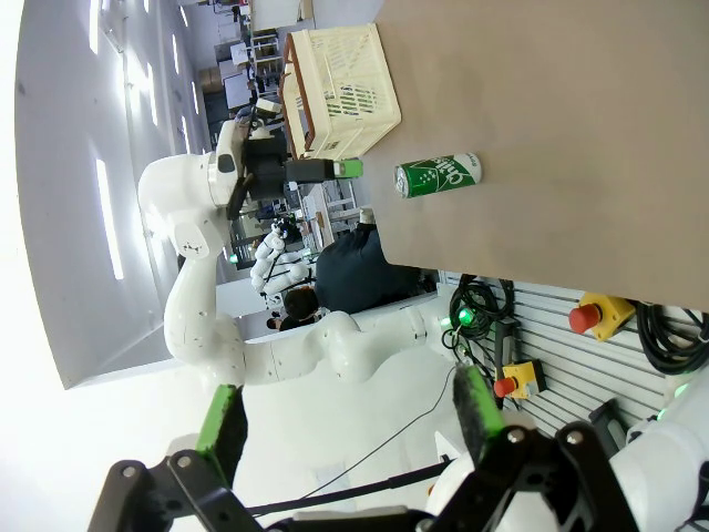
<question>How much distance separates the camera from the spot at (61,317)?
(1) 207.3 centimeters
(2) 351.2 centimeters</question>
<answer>(1) 207.3 centimeters</answer>
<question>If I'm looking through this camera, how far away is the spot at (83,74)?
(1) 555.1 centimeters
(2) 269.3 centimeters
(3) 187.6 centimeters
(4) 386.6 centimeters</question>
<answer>(2) 269.3 centimeters</answer>
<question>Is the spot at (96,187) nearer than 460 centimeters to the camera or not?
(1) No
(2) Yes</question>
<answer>(2) Yes</answer>
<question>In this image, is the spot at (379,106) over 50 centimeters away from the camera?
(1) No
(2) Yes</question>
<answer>(2) Yes</answer>
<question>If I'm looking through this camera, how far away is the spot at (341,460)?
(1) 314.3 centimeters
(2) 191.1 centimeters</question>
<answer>(2) 191.1 centimeters</answer>
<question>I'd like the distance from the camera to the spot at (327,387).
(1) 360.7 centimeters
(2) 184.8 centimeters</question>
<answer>(2) 184.8 centimeters</answer>
